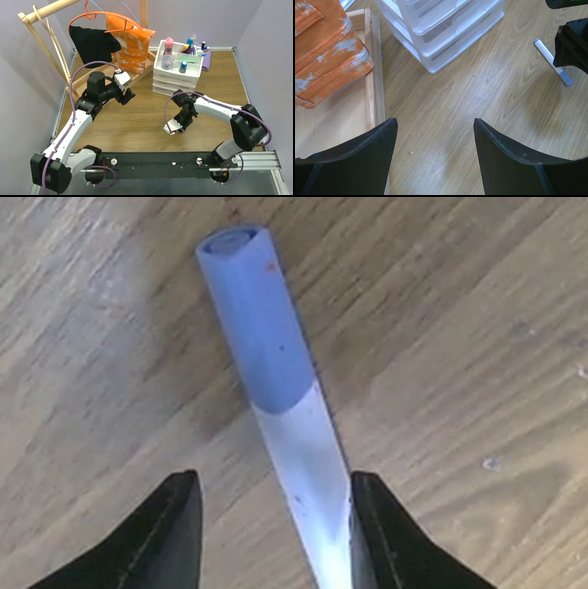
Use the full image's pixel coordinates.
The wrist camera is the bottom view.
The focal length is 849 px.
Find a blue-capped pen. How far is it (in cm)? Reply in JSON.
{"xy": [283, 413], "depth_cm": 14.8}
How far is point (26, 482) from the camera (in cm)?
16.8
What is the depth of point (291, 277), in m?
0.146
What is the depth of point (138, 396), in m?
0.158
